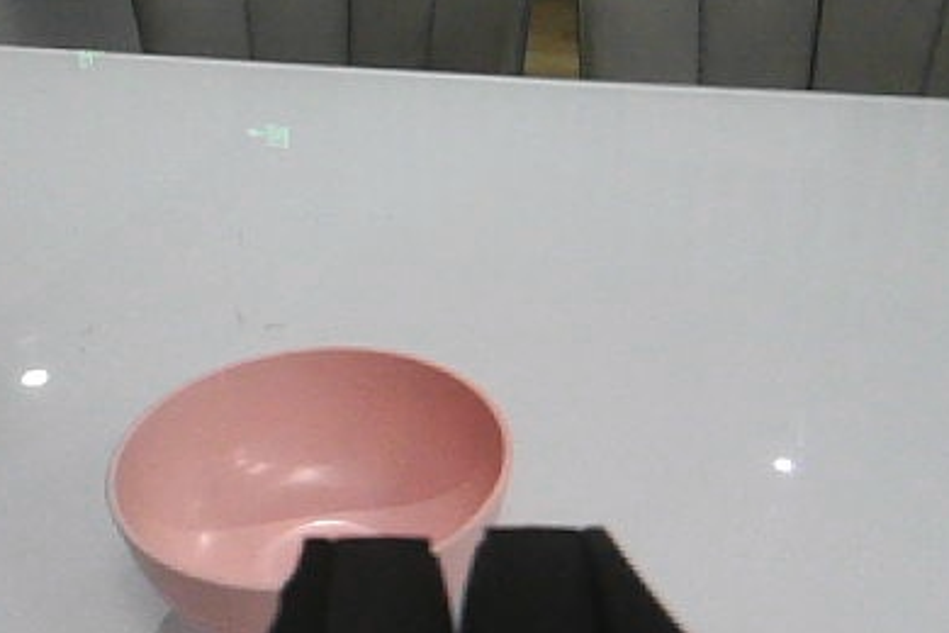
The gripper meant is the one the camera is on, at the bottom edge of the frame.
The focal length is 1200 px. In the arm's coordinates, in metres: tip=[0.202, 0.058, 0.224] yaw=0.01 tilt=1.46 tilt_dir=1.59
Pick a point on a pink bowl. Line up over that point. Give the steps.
Pink bowl: pixel (324, 444)
Going straight down, the gripper lands at: (458, 625)
Gap right in the image ≈ -0.058 m
Gap up in the image ≈ 0.295 m
Image right, in the arm's axes = (cos(yaw), sin(yaw)) = (cos(0.01), sin(0.01)) = (1.000, 0.010)
Image up, in the arm's axes = (-sin(yaw), cos(yaw)) = (-0.010, 1.000)
Move = gap right * image right + gap up * image up = -0.058 * (1.000, 0.010) + 0.295 * (-0.010, 1.000) = (-0.061, 0.294) m
Target = tip + move = (0.202, 0.058) + (-0.061, 0.294) = (0.141, 0.352) m
Distance to move = sqrt((-0.061)^2 + 0.294^2) = 0.300 m
Already lined up (within 0.02 m)? 0.300 >= 0.02, so no
